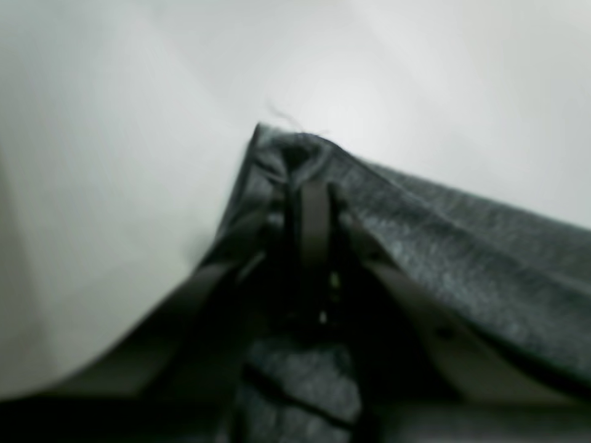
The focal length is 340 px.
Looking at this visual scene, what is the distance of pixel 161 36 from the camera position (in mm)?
180

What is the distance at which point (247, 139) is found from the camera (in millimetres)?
178

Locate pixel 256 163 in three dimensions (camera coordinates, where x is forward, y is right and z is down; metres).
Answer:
(0.176, -0.020, -0.030)

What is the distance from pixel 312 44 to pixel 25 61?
5.85 inches

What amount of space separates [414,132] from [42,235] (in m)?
0.20

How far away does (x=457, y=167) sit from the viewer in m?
0.20

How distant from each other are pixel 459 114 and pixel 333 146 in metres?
0.09

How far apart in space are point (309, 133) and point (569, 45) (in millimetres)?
199

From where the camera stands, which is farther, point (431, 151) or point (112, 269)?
point (431, 151)

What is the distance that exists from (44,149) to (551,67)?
12.07 inches

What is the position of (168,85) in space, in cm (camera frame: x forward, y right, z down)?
(17.6, -6.6, -7.1)

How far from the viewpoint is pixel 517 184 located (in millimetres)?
204

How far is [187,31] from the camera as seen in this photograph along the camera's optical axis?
0.600 ft

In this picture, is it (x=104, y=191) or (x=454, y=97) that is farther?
(x=454, y=97)

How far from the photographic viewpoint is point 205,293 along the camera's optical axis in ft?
0.24

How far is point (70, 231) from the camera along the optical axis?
0.16m

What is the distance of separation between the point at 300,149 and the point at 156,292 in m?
0.10

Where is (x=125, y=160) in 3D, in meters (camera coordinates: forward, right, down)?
(0.167, -0.084, -0.030)

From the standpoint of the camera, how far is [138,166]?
0.549 ft

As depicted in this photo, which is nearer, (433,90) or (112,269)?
(112,269)

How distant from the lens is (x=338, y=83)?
0.631 feet
